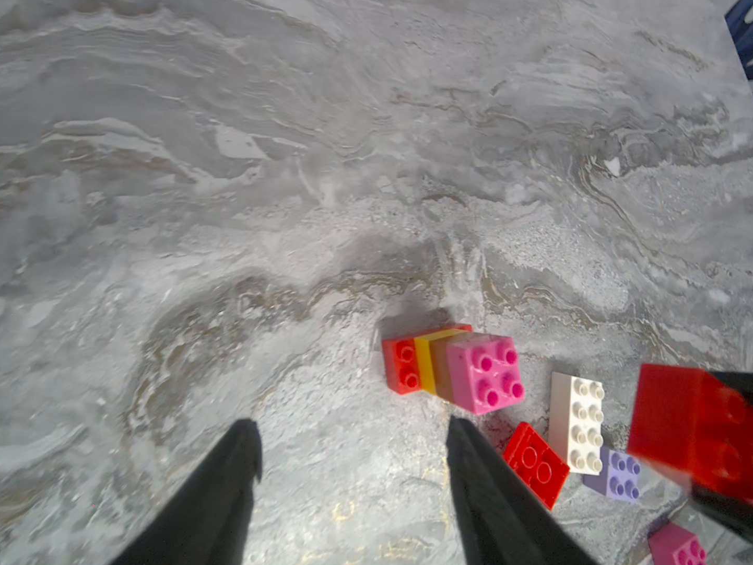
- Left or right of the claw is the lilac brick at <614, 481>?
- Right, judging by the image.
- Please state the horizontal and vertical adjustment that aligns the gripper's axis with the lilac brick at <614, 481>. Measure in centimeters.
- Shift 20.0 cm to the right and 18.7 cm down.
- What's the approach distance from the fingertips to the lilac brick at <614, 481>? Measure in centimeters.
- 9.9 cm or so.
